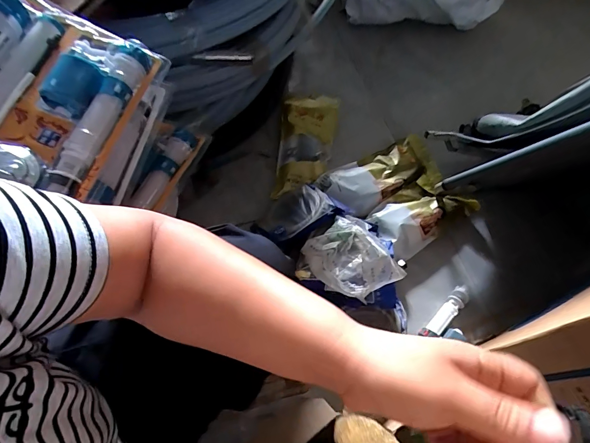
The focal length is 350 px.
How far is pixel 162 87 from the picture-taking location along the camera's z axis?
1.653 feet

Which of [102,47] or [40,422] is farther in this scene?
[102,47]

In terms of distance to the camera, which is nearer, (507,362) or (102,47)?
(507,362)

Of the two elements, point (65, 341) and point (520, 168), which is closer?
point (65, 341)

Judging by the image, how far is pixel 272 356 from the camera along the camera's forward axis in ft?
0.82

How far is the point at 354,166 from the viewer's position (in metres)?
0.92

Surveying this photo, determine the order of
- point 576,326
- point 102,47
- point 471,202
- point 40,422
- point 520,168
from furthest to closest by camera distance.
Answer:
point 471,202 → point 520,168 → point 576,326 → point 102,47 → point 40,422

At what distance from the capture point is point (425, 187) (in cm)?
91.8

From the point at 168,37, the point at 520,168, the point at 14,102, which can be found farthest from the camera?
the point at 520,168

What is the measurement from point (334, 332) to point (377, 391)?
41 millimetres

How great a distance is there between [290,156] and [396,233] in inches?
13.33

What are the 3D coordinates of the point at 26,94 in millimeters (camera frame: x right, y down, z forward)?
(-295, -139, 379)

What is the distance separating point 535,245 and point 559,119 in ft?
1.35

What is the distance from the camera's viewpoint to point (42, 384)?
19.9cm

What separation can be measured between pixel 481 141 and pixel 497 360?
2.635ft

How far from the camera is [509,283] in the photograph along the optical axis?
102.8cm

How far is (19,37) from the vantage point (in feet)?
1.30

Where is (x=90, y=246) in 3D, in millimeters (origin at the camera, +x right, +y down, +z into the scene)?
(-133, 16, 224)

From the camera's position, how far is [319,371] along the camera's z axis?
22.5cm

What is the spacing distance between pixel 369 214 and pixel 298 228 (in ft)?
0.73

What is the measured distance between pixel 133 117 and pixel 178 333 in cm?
28.9

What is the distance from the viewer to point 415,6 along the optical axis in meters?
1.25

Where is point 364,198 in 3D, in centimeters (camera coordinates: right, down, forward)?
(16.8, -5.5, 83.5)
